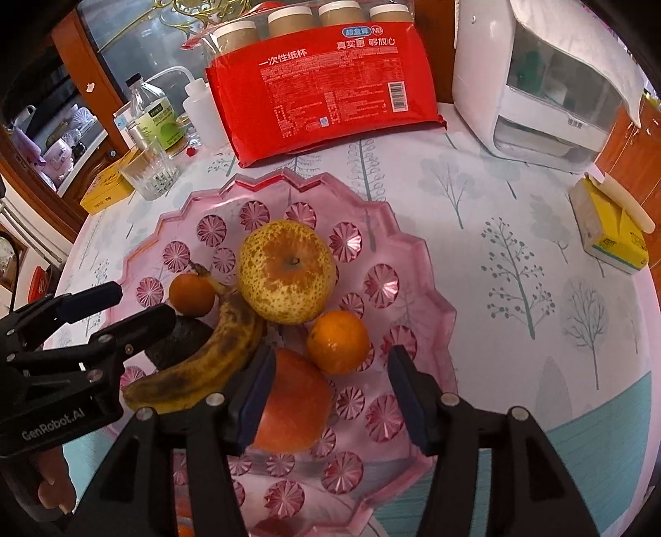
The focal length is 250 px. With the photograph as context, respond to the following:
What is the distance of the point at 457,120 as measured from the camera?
308mm

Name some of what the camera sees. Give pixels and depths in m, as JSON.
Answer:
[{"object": "apple", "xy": [296, 407], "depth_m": 0.124}]

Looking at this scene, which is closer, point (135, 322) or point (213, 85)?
point (135, 322)

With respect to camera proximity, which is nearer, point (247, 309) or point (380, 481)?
point (380, 481)

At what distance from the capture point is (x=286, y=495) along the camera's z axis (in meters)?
0.114

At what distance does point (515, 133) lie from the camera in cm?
21.9

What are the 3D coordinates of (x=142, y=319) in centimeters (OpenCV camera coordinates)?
(-9.5, 1.8, 10.0)

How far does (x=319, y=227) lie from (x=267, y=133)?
0.163 metres

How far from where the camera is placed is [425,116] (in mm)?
269

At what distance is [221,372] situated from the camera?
5.18 inches

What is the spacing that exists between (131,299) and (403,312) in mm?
231

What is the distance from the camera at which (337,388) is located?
0.164m

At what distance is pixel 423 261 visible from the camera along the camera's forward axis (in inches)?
5.60

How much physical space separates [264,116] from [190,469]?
0.314 metres

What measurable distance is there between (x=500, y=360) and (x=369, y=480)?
144mm

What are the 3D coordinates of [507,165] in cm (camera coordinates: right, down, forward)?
(24.2, -16.4, 25.7)

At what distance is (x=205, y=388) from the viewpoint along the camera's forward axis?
0.403 ft

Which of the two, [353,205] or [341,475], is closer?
[341,475]
